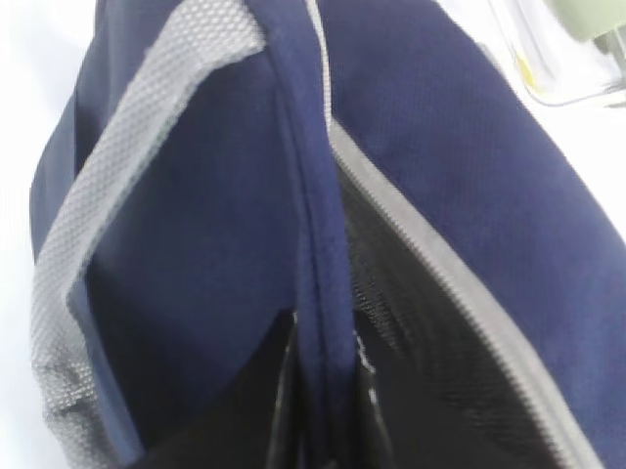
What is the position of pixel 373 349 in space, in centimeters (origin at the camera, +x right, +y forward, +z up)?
(1.2, 9.5, -2.6)

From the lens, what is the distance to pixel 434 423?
71mm

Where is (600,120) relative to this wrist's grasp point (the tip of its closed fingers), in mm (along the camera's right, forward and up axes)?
(321, 426, 142)

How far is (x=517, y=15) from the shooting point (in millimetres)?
547

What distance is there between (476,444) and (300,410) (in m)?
0.037

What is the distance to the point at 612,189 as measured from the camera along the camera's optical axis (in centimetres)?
50.9

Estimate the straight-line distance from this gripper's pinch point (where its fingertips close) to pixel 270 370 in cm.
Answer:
3.5

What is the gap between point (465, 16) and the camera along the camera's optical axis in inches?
19.71

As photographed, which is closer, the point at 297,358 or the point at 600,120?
the point at 297,358

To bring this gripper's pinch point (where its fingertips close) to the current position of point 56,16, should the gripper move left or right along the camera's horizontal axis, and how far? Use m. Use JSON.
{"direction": "left", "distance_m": 0.164}

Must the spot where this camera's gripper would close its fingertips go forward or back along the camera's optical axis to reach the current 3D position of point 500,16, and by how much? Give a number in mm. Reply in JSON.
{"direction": "forward", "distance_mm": 409}

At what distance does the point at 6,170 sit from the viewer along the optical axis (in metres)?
0.262

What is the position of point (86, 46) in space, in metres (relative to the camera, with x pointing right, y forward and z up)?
(-0.144, 0.309, 0.109)

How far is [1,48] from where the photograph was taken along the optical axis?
0.284 m

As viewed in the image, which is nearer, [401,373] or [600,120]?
[401,373]

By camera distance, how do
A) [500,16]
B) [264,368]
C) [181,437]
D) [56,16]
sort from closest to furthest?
[181,437] → [264,368] → [56,16] → [500,16]

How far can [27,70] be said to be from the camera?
286 mm

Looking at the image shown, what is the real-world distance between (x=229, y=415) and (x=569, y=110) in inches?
21.94

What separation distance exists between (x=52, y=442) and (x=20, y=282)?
0.260 ft

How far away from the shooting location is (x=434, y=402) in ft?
0.255

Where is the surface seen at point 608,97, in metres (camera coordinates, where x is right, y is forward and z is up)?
(0.349, 0.573, 0.143)

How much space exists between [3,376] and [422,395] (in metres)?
0.227

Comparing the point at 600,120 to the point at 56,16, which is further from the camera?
the point at 600,120

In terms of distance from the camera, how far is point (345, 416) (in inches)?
3.61

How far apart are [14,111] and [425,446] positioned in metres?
0.293

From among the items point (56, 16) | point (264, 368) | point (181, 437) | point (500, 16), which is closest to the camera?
point (181, 437)
